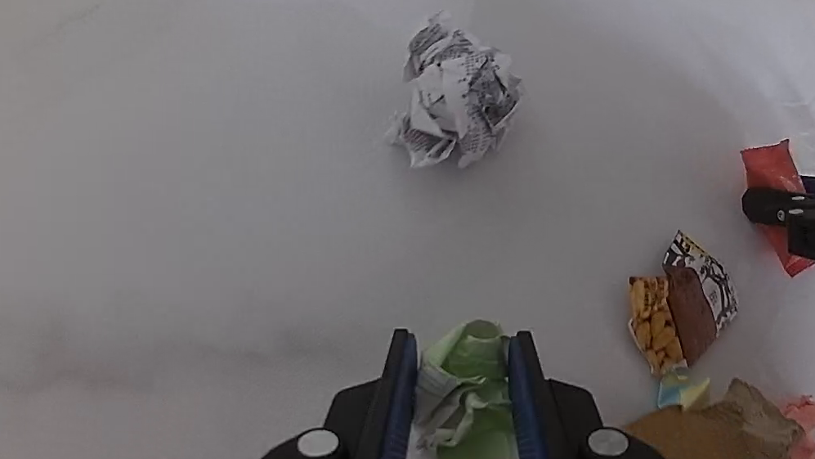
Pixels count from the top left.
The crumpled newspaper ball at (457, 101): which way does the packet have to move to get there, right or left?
Left
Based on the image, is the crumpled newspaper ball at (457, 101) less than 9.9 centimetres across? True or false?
True
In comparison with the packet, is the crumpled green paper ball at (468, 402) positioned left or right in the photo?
Left
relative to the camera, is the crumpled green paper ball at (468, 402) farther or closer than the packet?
Closer
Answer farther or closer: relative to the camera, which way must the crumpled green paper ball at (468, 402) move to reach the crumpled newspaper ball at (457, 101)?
Farther
